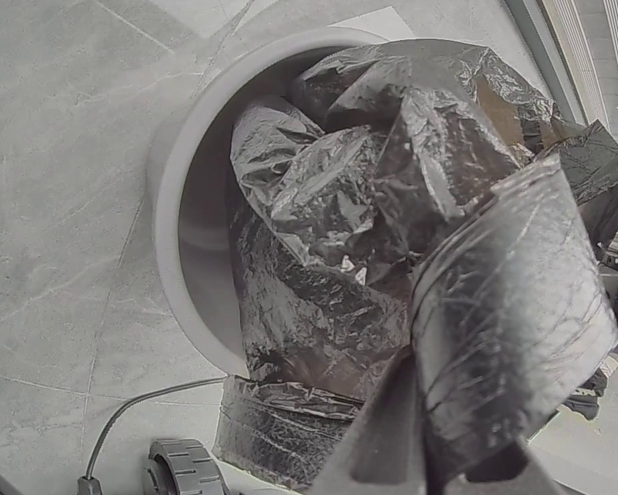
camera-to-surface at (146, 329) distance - 16.0in.
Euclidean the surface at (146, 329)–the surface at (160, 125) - 8.8in.
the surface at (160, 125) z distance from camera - 13.8in.
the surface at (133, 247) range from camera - 14.8in.
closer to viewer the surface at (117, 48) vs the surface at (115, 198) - The surface at (117, 48).
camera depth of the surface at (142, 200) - 14.4in.
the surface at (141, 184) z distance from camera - 14.2in.
